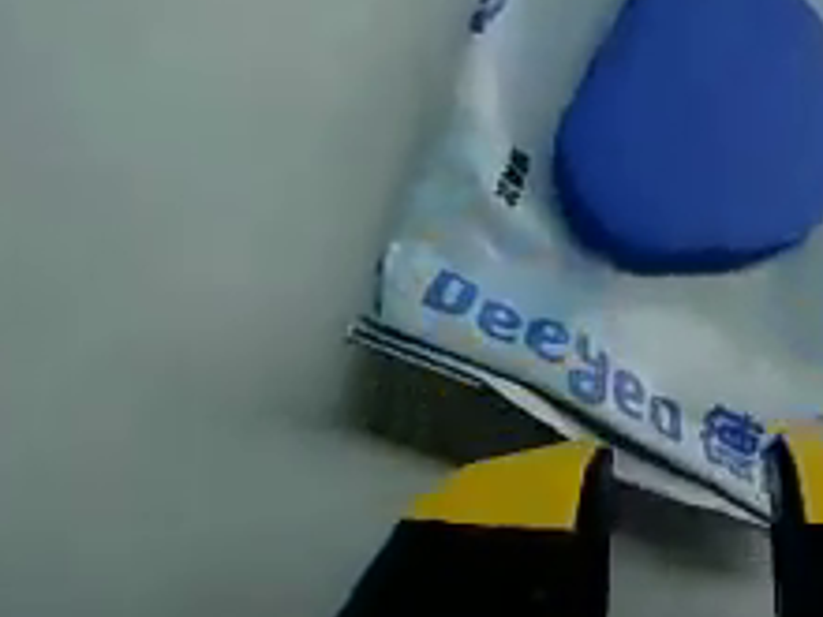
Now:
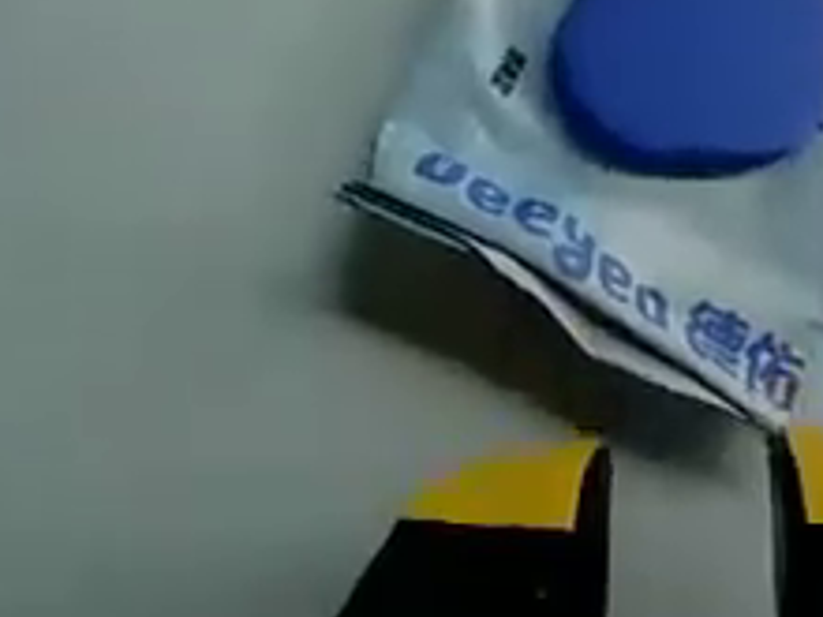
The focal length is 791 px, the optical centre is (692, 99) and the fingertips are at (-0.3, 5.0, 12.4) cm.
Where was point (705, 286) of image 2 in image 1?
[718, 388]
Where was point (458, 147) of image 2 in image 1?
[466, 265]
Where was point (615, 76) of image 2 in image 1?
[621, 173]
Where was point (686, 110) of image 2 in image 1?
[695, 204]
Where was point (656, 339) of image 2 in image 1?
[671, 453]
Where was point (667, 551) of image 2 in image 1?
out of view
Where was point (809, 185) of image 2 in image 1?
[820, 270]
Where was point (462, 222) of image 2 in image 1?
[475, 356]
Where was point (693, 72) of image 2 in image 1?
[701, 162]
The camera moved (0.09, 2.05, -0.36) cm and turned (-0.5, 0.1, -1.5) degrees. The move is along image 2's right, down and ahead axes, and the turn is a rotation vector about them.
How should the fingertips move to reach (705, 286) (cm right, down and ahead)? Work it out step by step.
In image 1: (718, 388)
Lens distortion: too large to triangulate
Depth: about 16.4 cm
Right of the camera = (x - centre x) * depth / focal length = (705 - 692) * 16.4 / 791 = 0.3 cm
Down from the camera = (y - centre y) * depth / focal length = (286 - 99) * 16.4 / 791 = 3.9 cm
From the fingertips = (right, down, depth) - fingertips = (0.3, 3.9, 16.4) - (-0.3, 5.0, 12.4) = (0.6, -1.1, 4.0) cm
Between the fingers? no
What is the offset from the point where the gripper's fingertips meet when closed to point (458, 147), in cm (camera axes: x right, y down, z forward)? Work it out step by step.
In image 1: (466, 265)
Lens distortion: small
Without the rotation = (466, 265) rotated by (0.5, -0.1, 1.5) degrees = (461, 252)
Disparity in y = 252 - 147 = 105 px
Pixels from centre = 252 - 99 = 153 px
Depth = (focal length * move down - pixels from centre * move ahead) / disparity = (791 * 2.05 - 153 * (-0.36)) / 105 = (1621.55 - (-55.08)) / 105 = 1676.63 / 105 = 16.0 cm
Right of the camera: about -4.9 cm
Down from the camera: about 1.0 cm
From the fingertips = (right, down, depth) - fingertips = (-4.9, 1.0, 16.0) - (-0.3, 5.0, 12.4) = (-4.6, -4.0, 3.6) cm
Between the fingers? no
